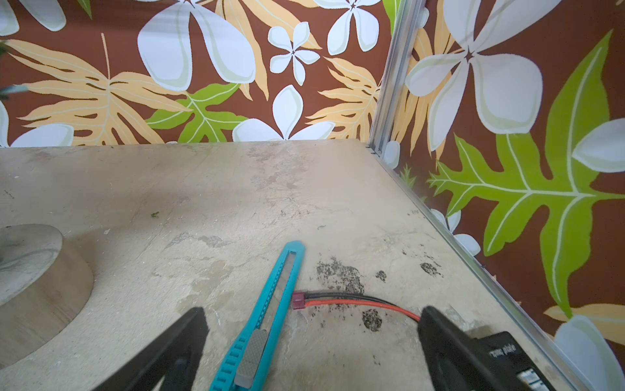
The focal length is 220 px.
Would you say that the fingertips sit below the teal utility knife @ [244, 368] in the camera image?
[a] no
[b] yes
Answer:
[a] no
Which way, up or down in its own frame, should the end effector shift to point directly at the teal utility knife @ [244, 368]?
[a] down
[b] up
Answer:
[a] down
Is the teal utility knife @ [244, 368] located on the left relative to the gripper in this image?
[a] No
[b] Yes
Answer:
[b] Yes
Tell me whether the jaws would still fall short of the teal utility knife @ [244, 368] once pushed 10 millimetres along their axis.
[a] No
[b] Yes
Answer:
[b] Yes
